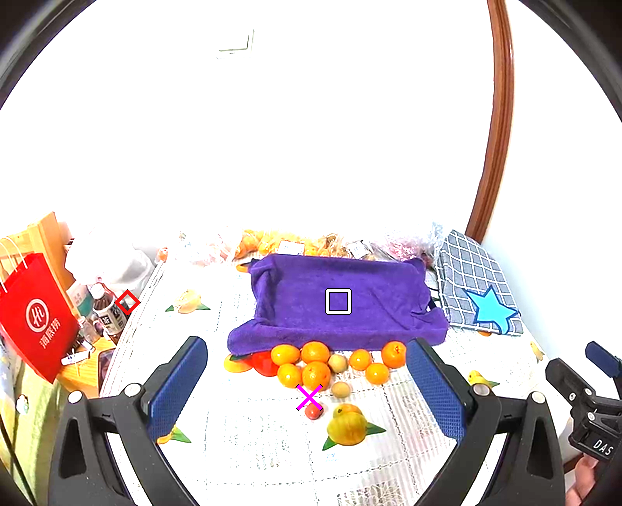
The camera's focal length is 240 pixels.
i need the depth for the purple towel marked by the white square Roughly 45.5 centimeters from the viewpoint.
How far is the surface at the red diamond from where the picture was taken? I'd say 48.8 centimeters.
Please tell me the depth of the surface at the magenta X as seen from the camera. Around 29.3 centimeters.
